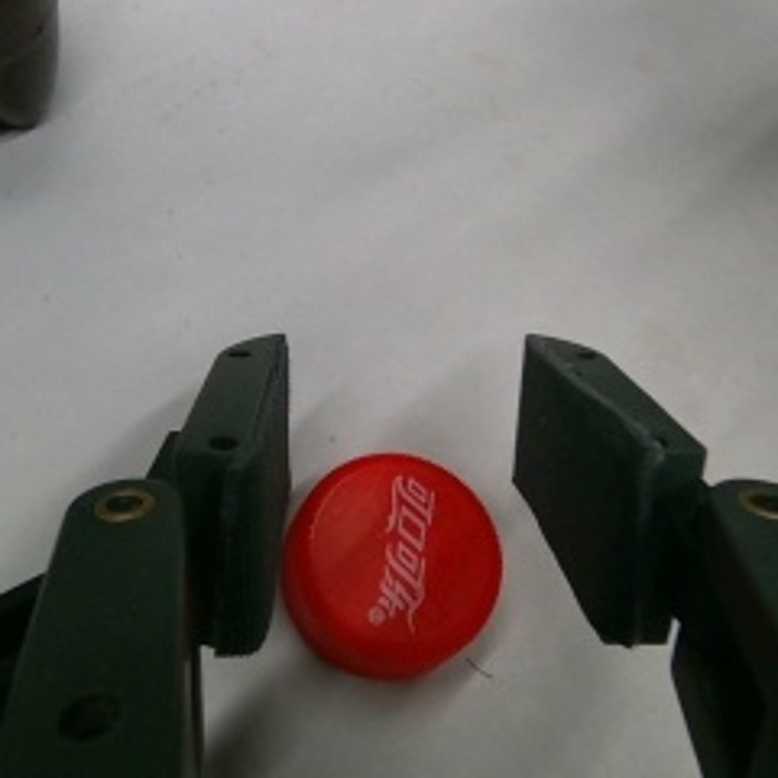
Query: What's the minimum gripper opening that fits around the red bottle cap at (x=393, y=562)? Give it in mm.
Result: I'd estimate 29 mm.
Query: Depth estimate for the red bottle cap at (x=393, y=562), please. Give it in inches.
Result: Its depth is about 3.7 in.
